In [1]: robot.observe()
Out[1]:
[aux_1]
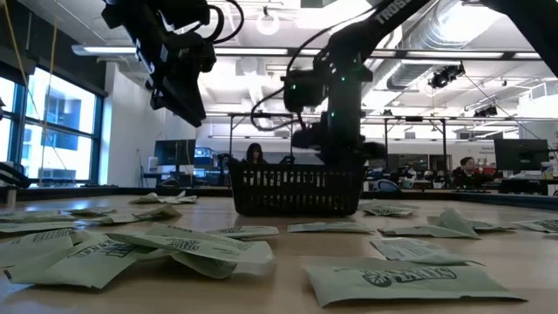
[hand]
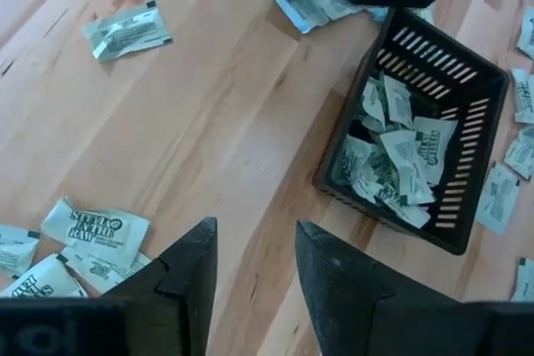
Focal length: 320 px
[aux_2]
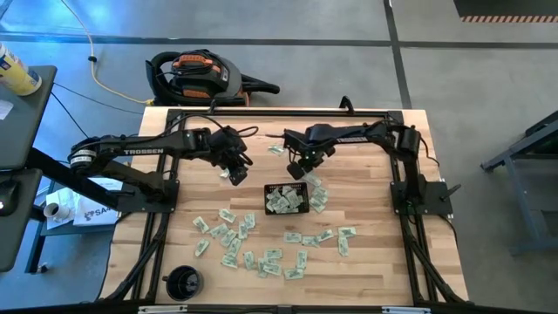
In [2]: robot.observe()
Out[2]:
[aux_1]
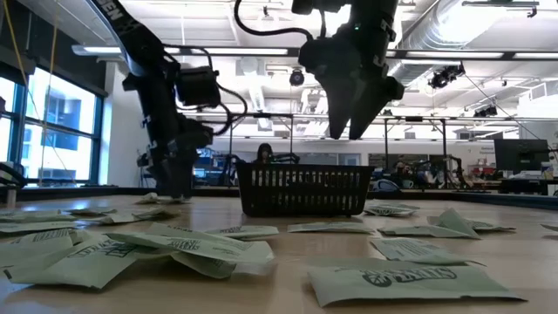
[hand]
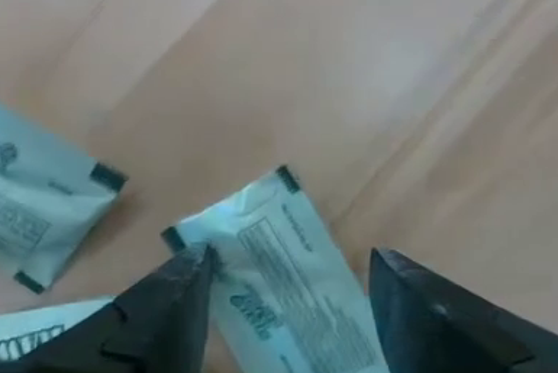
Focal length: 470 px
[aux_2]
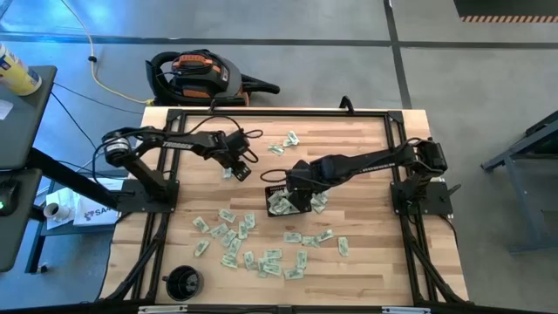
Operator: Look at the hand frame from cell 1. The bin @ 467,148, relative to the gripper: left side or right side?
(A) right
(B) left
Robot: (A) right
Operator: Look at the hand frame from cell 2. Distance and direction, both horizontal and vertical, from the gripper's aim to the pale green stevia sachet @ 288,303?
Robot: 0.1 inches to the left; 0.3 inches down.
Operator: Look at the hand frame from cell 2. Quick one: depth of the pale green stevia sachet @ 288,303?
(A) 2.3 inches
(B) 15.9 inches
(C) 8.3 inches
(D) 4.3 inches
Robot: (D) 4.3 inches
